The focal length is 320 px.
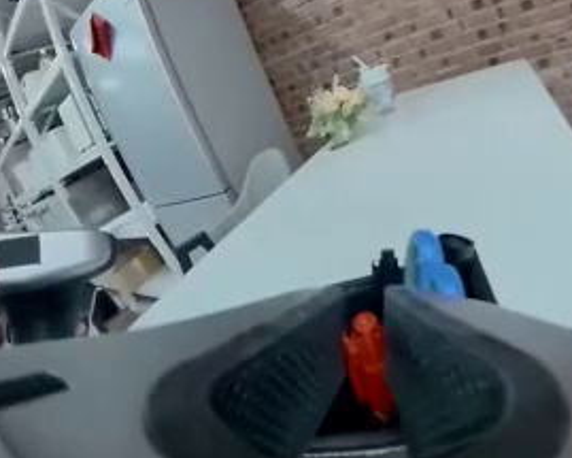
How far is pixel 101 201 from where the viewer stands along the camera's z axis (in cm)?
207.2

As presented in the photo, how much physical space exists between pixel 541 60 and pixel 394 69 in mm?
603

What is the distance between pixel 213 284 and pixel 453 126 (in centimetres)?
55.4

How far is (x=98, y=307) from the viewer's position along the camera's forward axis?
2.187 m

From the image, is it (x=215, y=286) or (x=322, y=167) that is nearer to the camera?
(x=215, y=286)

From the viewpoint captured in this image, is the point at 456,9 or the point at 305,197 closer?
the point at 305,197

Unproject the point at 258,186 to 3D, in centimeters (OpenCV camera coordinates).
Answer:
(-8.7, -12.8, 101.0)

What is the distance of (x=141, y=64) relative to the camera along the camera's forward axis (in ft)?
3.352

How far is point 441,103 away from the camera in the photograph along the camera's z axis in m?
0.772

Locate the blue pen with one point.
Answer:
[428, 260]

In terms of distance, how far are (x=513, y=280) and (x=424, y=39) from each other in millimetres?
1135

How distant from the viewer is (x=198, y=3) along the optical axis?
108.3 centimetres

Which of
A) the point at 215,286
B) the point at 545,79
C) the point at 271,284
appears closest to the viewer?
the point at 271,284

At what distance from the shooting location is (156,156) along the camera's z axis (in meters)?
1.259

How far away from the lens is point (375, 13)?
1.043m

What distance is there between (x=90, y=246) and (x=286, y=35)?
1405 mm

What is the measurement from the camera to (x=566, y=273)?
0.219 m

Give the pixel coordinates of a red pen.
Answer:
(366,367)

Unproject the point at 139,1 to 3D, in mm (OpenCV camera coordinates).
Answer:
(-535, -702, 882)
